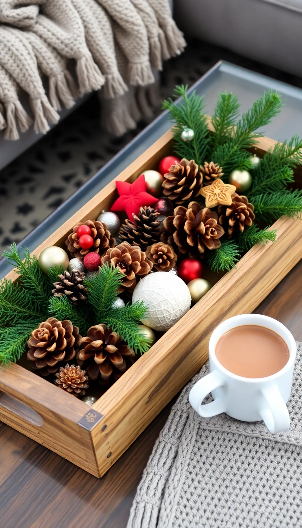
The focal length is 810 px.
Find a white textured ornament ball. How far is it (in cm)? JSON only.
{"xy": [162, 299], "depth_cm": 90.1}
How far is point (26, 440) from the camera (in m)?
0.921
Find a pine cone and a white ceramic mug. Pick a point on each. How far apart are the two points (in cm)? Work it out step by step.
Pine cone: pixel (193, 230), depth ~ 96.4 cm
White ceramic mug: pixel (247, 388), depth ~ 83.1 cm
Offset across the image ~ 17.4 cm
Depth offset = 96.4 - 83.1 = 13.3 cm
Straight-line distance = sqrt(offset across the image**2 + depth offset**2) = sqrt(17.4**2 + 13.3**2) = 21.9 cm
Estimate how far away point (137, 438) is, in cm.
91.4
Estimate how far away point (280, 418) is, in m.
0.816
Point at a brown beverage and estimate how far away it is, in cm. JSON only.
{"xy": [251, 351], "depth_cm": 86.9}
